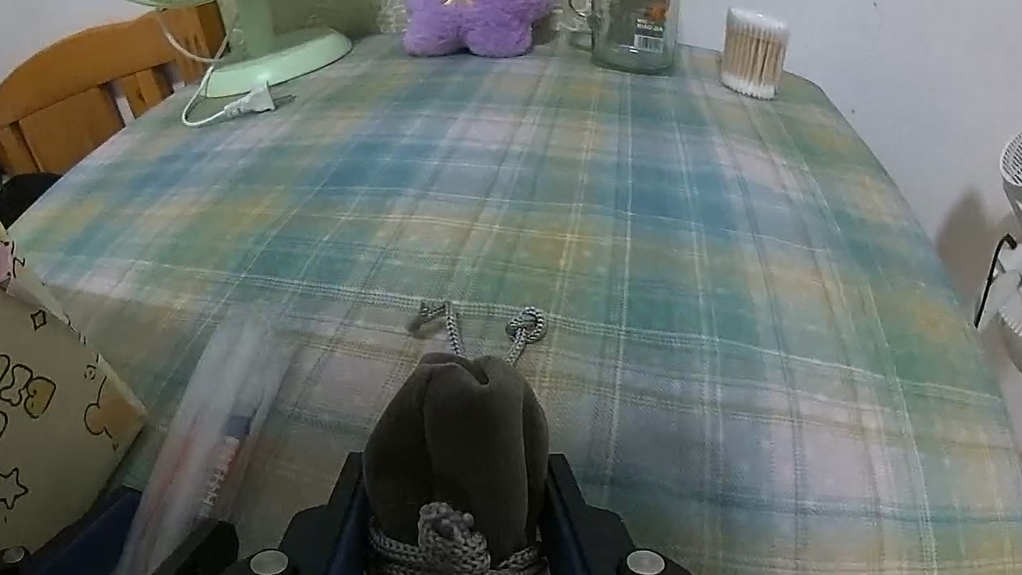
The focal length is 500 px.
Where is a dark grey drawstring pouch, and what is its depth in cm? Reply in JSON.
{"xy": [457, 452], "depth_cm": 8.9}
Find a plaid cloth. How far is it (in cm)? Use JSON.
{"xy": [758, 372], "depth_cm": 15.2}
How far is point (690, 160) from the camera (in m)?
0.250
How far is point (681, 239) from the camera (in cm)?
20.3
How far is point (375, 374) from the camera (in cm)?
16.8
